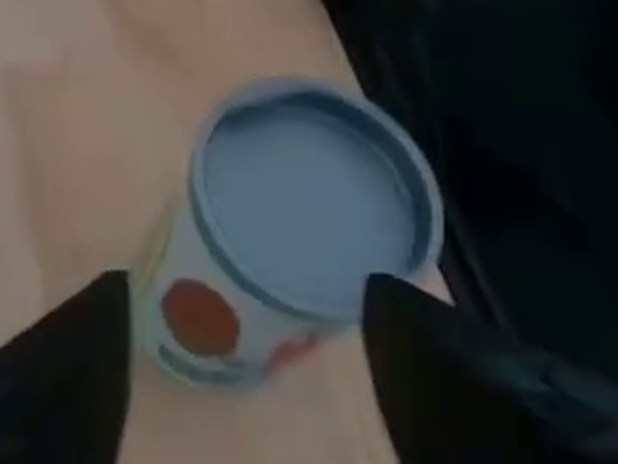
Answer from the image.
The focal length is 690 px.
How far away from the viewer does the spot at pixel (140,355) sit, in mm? About 217 mm.
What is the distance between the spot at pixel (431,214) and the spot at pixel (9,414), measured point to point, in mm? About 132 mm, straight-line.
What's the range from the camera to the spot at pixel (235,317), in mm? 165 mm.
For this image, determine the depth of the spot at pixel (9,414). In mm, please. Its depth is about 59 mm.
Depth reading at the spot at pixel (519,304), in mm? Roughly 291 mm.
